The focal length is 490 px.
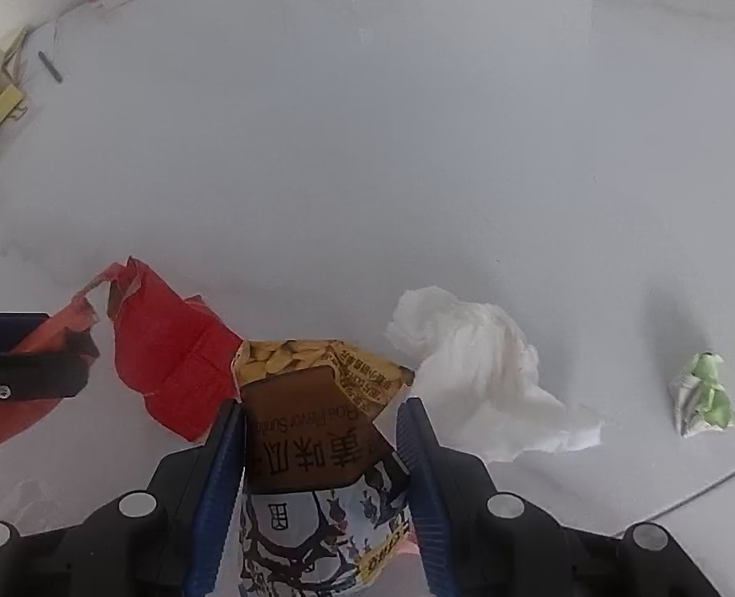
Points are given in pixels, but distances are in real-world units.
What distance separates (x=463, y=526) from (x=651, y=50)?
0.377m

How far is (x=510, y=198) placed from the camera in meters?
0.260

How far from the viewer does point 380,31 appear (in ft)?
1.150

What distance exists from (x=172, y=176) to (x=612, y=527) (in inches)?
12.97

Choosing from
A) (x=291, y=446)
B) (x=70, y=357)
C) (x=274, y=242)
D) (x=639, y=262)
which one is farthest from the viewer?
(x=274, y=242)

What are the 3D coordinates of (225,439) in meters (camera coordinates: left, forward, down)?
(0.029, 0.098, 0.030)

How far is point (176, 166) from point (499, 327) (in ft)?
0.802

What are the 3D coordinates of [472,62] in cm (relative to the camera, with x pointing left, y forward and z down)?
(-7.7, 31.7, -16.6)

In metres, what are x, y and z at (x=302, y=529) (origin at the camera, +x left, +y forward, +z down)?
(0.013, 0.098, 0.050)

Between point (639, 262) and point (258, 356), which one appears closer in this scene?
point (258, 356)

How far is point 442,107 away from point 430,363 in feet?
0.596

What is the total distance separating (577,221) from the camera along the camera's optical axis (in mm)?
247

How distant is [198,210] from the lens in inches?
11.59

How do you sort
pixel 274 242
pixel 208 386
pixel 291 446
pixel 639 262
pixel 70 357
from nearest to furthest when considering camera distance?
pixel 291 446 < pixel 70 357 < pixel 208 386 < pixel 639 262 < pixel 274 242

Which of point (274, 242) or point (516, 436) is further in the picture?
point (274, 242)

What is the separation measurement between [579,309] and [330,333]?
0.123 metres

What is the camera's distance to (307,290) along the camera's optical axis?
0.255 m

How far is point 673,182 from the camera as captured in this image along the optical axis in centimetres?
24.7

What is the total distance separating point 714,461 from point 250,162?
0.314m

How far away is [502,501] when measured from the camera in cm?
8.0

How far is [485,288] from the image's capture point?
0.785ft

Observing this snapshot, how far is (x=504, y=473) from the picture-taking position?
0.650ft

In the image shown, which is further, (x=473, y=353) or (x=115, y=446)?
(x=115, y=446)
